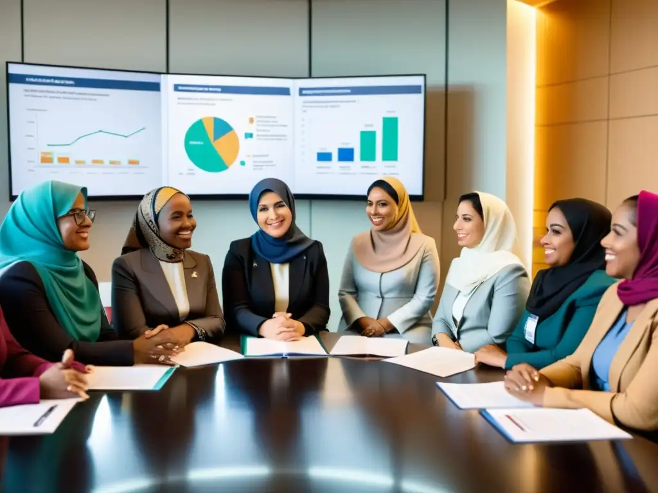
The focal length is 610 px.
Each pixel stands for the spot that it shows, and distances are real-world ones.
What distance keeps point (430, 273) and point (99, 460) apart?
220 cm

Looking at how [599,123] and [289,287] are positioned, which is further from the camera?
[599,123]

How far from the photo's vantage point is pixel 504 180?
4.42 metres

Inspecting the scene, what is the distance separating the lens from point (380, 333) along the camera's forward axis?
9.87 ft

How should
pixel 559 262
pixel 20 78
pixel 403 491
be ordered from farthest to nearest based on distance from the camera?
1. pixel 20 78
2. pixel 559 262
3. pixel 403 491

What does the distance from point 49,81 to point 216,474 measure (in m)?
3.43

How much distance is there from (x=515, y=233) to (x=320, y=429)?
5.18 ft

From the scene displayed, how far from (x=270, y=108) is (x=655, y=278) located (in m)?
3.20

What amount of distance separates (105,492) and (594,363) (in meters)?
1.44

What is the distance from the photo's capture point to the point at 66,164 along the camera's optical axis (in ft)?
13.1

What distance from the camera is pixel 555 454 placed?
4.47ft

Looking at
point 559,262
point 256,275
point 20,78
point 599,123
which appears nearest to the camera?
point 559,262

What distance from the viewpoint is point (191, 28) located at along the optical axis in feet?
14.4

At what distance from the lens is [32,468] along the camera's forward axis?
1279mm

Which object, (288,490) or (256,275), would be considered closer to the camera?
(288,490)

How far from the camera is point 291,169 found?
4504 millimetres

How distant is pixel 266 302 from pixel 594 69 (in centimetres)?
330

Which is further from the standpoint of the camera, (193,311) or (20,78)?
(20,78)

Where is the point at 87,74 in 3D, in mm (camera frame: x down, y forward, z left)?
(-1134, 4008, 1586)

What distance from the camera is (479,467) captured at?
1.30 meters

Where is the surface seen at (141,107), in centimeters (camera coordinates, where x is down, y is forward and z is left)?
(-95, 417, 129)

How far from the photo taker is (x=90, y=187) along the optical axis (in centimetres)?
410

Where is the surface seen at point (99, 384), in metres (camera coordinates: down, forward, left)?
(0.42, 1.85, 0.70)
